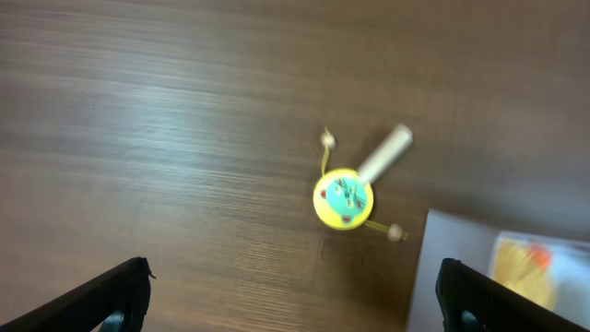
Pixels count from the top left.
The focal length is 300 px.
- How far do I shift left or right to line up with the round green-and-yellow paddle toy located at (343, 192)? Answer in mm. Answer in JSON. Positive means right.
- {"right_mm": 41}
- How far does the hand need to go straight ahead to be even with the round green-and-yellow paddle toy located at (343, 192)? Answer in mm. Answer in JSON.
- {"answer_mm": 149}
